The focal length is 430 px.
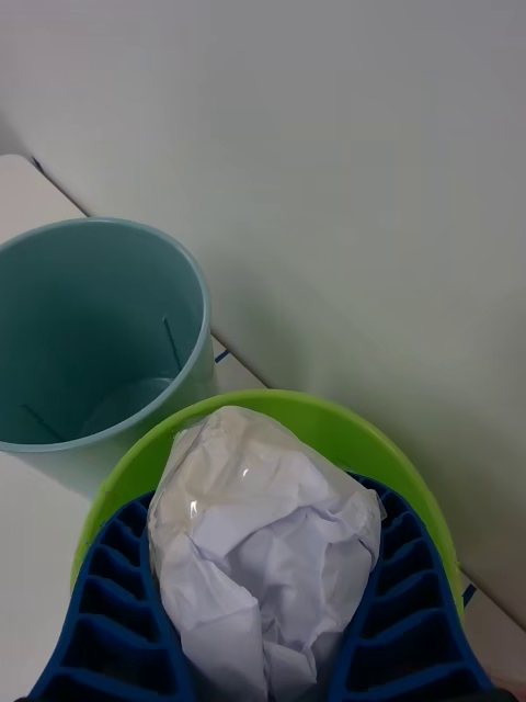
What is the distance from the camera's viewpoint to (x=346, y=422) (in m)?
0.230

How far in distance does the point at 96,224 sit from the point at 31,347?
11.3 cm

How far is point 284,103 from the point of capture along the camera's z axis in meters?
0.231

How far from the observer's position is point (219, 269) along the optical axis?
1.337ft

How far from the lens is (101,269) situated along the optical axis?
33.9cm

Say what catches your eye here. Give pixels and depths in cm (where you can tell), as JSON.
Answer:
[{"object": "blue bin", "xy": [94, 340], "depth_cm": 39.3}, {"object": "trash", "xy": [264, 536]}]

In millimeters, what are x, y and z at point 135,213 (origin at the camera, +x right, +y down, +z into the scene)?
(-140, -160, 487)

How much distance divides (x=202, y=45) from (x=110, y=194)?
0.300m

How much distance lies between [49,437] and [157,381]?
121mm

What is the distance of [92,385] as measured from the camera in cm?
42.4

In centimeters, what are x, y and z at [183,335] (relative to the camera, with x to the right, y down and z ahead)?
(-6.5, -1.7, 37.8)

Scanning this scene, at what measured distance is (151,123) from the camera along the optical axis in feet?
1.149

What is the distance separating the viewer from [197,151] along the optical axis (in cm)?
32.3

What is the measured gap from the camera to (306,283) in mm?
315

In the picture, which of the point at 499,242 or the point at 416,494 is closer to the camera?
the point at 499,242

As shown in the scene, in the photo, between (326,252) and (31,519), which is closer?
(326,252)

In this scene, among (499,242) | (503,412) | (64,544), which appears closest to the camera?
(499,242)

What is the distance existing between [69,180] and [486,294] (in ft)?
1.931
